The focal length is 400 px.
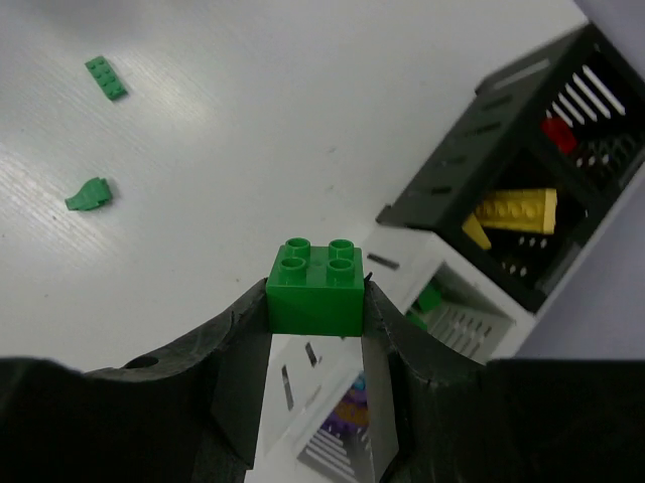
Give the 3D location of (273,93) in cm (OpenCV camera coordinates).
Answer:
(-5.2, -13.5, 36.2)

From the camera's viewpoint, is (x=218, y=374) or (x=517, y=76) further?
(x=517, y=76)

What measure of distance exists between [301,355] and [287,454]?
8.2cm

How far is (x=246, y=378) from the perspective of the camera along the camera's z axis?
0.329 feet

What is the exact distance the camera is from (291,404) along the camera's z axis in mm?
280

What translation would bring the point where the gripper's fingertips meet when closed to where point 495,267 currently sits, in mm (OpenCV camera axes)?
(122, 1, 130)

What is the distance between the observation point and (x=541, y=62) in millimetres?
302

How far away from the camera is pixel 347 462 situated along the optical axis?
309mm

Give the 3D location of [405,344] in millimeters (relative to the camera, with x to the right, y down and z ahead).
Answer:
(16, 23, 86)

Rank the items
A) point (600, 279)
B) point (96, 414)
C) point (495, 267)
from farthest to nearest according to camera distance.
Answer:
point (600, 279) > point (495, 267) > point (96, 414)

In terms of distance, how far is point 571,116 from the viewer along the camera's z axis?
1.149ft

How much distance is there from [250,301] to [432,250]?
0.177 metres

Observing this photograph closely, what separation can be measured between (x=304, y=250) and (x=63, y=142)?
29.8cm

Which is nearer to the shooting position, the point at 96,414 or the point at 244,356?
the point at 96,414

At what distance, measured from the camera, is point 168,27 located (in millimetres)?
340

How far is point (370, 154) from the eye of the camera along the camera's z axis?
1.268 ft

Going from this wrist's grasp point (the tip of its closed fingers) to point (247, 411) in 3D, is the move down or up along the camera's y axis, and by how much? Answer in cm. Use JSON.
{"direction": "down", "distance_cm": 2.6}

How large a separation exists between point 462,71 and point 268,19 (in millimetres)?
197

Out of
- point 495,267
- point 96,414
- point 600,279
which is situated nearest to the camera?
point 96,414

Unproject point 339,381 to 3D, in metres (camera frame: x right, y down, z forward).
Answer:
(0.006, 0.095, 0.262)

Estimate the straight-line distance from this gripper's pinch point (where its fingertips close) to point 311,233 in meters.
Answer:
0.234

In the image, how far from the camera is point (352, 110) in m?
0.379

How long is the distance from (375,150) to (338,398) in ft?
0.766

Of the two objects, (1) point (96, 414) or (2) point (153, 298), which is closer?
(1) point (96, 414)

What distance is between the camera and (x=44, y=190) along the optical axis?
1.086 ft

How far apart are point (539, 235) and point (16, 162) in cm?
43.4

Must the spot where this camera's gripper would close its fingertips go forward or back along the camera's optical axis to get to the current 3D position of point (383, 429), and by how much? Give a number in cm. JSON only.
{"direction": "back", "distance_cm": 6.9}
